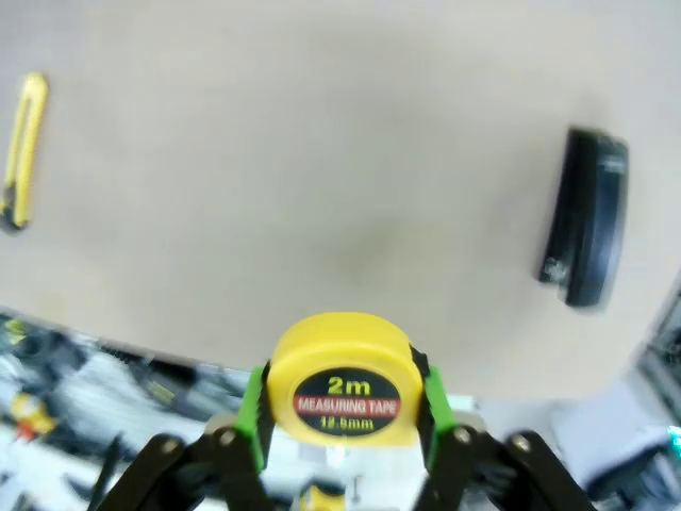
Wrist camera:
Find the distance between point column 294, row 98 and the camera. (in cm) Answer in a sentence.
Measured from the camera, point column 294, row 98 is 20.9 cm away.

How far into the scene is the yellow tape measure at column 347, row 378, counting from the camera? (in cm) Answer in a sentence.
Along the camera's viewing axis, the yellow tape measure at column 347, row 378 is 11.9 cm out.

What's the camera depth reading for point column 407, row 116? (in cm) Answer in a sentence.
The camera is separated from point column 407, row 116 by 21.4 cm.

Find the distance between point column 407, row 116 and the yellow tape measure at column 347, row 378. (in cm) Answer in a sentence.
Point column 407, row 116 and the yellow tape measure at column 347, row 378 are 15.9 cm apart.

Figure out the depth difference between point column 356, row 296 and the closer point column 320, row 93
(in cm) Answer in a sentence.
Compared with point column 320, row 93, point column 356, row 296 is farther from the lens by 7.4 cm.

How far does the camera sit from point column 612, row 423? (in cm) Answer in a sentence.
Point column 612, row 423 has a depth from the camera of 123.6 cm.

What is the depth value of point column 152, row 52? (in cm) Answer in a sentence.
Measured from the camera, point column 152, row 52 is 19.1 cm away.

